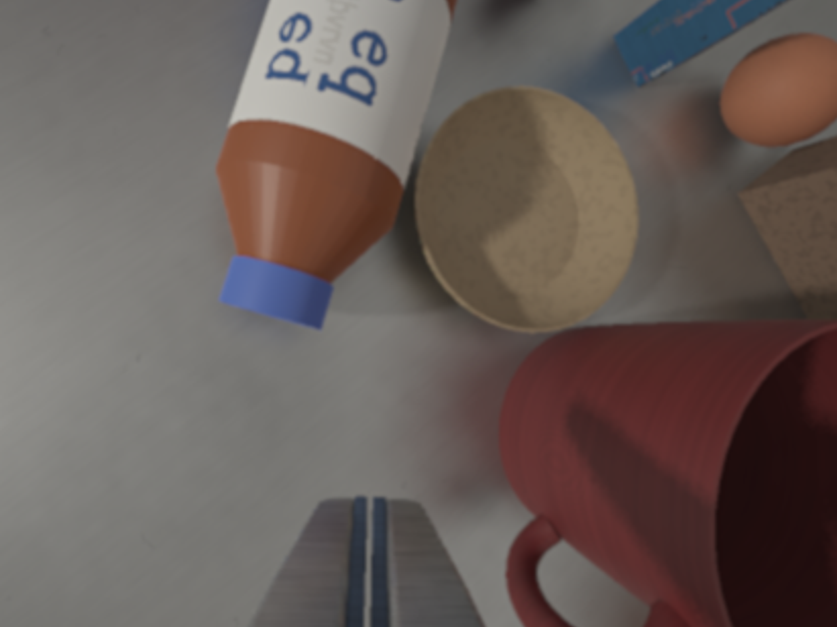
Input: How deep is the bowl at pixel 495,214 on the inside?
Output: 0.016 meters
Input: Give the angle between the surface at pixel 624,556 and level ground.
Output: 89°
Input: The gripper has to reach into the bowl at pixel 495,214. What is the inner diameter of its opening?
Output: 0.083 meters
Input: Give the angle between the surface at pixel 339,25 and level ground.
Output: 13°
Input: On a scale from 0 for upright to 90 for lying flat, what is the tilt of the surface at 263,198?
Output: 48°
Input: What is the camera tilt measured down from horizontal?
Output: 72°
